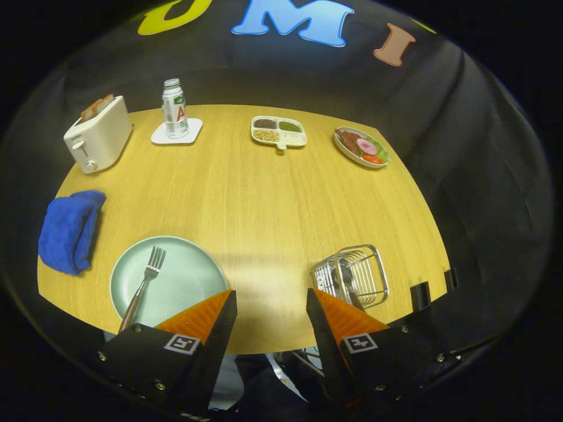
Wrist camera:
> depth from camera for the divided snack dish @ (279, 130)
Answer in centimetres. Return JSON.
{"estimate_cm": 47.7}
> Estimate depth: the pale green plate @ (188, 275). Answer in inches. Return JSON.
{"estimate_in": 9.9}
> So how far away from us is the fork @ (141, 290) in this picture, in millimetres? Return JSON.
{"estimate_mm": 209}
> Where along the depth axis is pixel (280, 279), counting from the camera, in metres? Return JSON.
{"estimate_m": 0.286}
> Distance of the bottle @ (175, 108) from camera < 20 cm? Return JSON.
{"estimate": false}
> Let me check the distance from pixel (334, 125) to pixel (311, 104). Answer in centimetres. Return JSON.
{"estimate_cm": 12.2}
